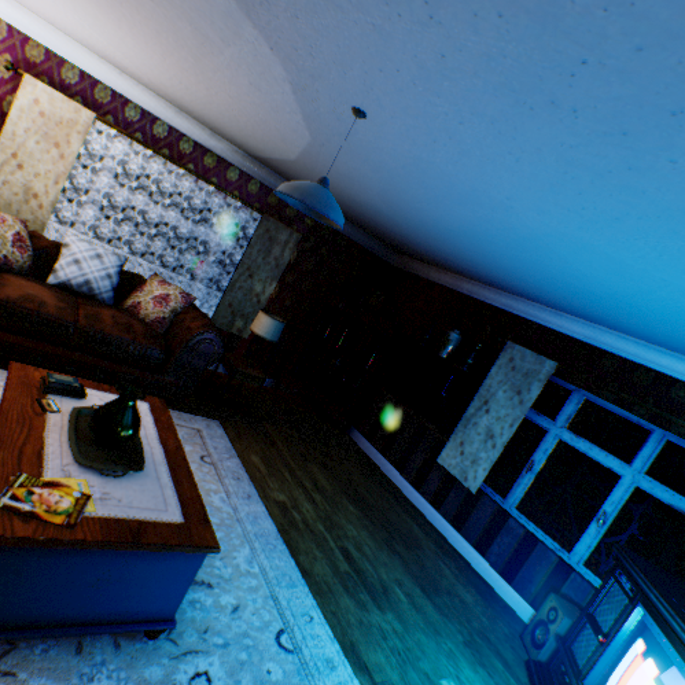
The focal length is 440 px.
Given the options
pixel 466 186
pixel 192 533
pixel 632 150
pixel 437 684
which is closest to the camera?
pixel 632 150

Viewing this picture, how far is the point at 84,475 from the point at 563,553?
484cm

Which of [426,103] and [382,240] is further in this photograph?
[382,240]

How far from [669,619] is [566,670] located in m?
1.24

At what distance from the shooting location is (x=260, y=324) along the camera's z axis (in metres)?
5.79

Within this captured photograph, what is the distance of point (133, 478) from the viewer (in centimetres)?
246

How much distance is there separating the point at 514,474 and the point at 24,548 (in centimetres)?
1407

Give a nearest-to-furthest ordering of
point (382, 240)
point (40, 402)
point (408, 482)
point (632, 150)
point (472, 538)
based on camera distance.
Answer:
1. point (632, 150)
2. point (40, 402)
3. point (472, 538)
4. point (408, 482)
5. point (382, 240)

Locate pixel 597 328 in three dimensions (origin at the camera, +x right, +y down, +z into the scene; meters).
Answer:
(2.89, -0.16, 5.17)

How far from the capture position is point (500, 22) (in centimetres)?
141

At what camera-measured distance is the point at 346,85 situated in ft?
7.86

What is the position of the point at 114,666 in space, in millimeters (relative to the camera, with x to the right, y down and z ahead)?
(-1143, 1617, 2158)

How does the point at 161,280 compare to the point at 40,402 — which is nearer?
the point at 40,402

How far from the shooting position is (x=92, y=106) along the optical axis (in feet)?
16.5

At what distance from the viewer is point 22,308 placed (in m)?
3.98

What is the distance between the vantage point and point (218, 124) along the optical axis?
5.07 metres

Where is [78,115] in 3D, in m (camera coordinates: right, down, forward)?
(-3.07, -2.63, 4.91)

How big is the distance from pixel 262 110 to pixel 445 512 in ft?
17.1

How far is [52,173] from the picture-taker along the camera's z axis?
4.99 metres

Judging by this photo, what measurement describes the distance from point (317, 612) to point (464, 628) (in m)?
1.71

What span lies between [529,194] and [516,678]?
3962 mm

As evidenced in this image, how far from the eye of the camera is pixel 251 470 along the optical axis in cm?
478

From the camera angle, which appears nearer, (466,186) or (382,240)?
(466,186)
